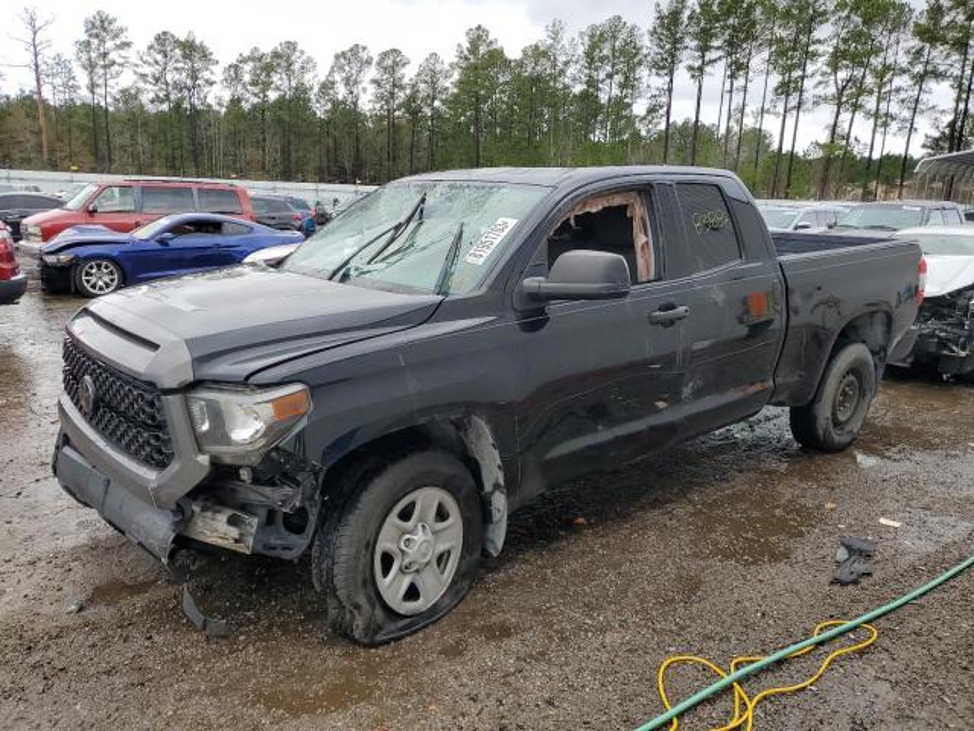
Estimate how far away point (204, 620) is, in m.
2.875
